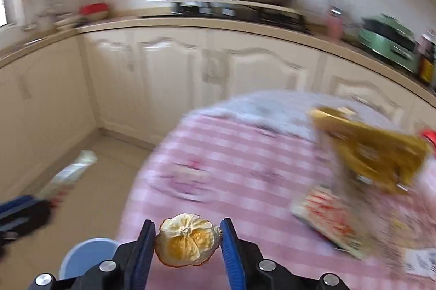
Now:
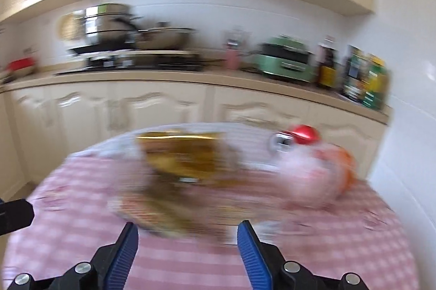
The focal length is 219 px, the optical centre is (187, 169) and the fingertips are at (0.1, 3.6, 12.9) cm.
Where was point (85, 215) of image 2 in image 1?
[249, 216]
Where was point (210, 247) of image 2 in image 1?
[387, 272]
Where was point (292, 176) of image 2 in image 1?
out of view
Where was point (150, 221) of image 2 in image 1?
[343, 236]
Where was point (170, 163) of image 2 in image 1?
[351, 155]
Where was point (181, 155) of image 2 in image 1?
[363, 148]
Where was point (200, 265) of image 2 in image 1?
out of view
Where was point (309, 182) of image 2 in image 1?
out of view
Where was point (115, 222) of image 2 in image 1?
[297, 230]
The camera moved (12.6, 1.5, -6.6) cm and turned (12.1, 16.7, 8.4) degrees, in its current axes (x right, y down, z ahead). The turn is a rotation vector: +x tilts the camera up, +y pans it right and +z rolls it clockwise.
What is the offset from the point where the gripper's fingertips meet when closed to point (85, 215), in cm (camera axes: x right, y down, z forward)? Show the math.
In image 1: (249, 216)
Lens distortion: too large to triangulate
Estimated depth: about 23.1 cm
Right of the camera: about -11.9 cm
Down from the camera: about 5.3 cm
Offset = (right, down, depth) - fingertips = (-11.9, 5.3, 23.1) - (0.1, 3.6, 12.9) = (-12.0, 1.7, 10.2) cm
If I closed now, would that point be between the fingertips? no
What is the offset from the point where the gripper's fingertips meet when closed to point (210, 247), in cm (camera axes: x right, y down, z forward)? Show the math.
In image 1: (387, 272)
Lens distortion: too large to triangulate
Estimated depth: about 20.6 cm
Right of the camera: about 2.2 cm
Down from the camera: about 7.6 cm
Offset = (right, down, depth) - fingertips = (2.2, 7.6, 20.6) - (0.1, 3.6, 12.9) = (2.1, 4.0, 7.7) cm
If I closed now, would that point be between the fingertips? no
